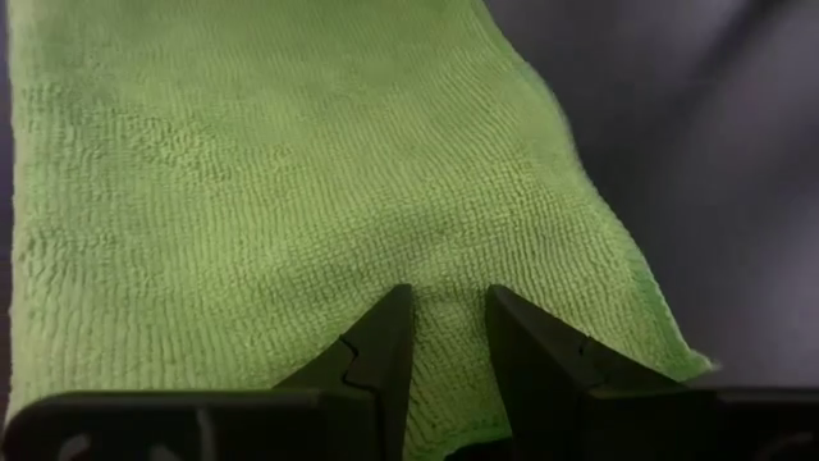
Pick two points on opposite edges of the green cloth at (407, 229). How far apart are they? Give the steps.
True size ≈ 16.3 cm
Edges: (15, 229), (623, 229)
Size in the image = 623 − 15 = 608 px
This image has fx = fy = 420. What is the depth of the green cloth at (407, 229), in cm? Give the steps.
Depth = focal length × true size / size in the image = 420 × 16.3 / 608 = 11.3 cm
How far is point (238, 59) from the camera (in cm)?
13.6
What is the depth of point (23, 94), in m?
0.117
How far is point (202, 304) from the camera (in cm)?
10.4
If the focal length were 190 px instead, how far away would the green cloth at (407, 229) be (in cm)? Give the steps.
Depth = focal length × true size / size in the image = 190 × 16.3 / 608 = 5.1 cm
